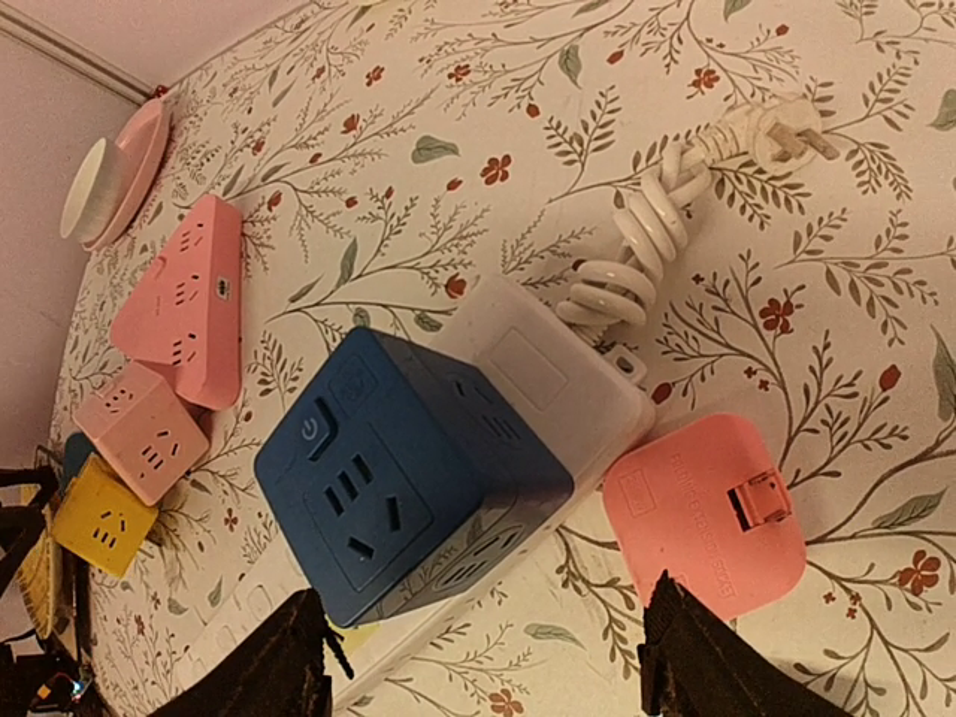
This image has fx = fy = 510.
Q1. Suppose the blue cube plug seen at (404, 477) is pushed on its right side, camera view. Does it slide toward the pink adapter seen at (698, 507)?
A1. no

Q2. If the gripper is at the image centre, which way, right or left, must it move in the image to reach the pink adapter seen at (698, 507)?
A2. right

